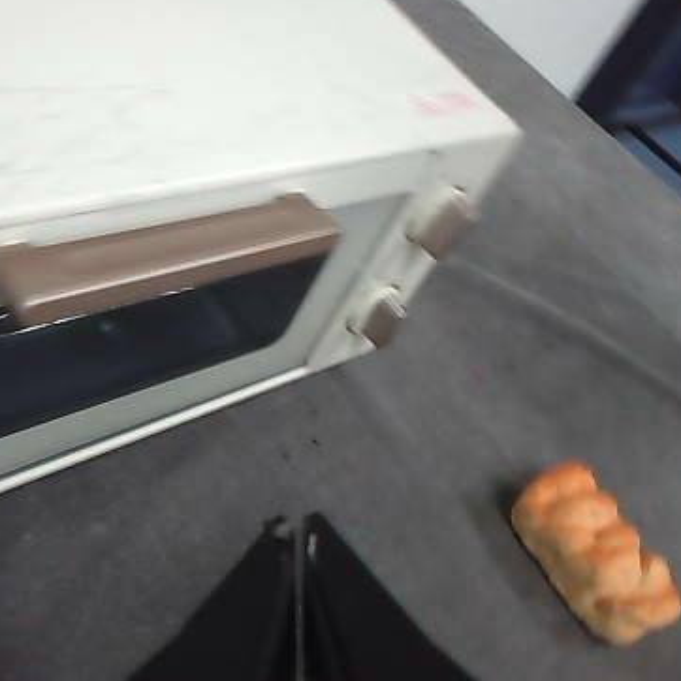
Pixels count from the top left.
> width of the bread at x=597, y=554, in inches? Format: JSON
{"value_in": 2.3}
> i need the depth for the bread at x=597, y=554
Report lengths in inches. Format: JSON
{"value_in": 19.0}
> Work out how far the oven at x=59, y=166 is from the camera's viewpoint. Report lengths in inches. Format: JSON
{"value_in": 10.9}
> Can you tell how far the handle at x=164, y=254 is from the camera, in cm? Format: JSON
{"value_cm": 28.4}
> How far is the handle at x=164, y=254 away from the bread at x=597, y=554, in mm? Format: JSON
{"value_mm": 326}
